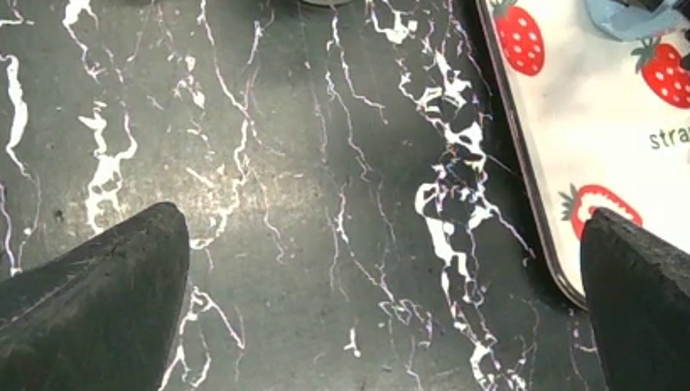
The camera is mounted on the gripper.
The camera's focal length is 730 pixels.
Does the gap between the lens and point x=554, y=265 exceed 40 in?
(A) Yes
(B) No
B
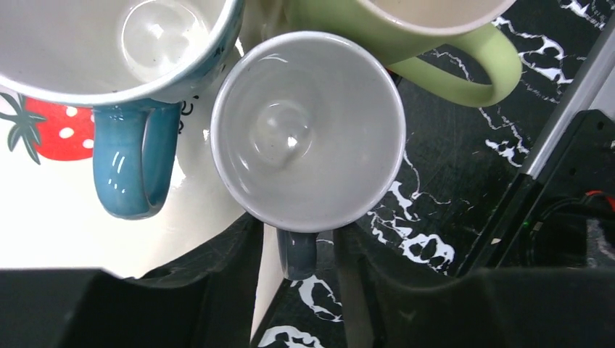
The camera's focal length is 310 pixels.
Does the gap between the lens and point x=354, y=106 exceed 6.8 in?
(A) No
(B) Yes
A
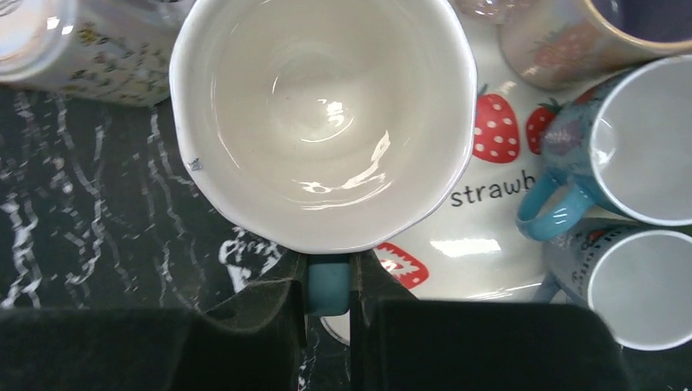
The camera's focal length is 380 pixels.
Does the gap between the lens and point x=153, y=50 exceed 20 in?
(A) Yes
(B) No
B
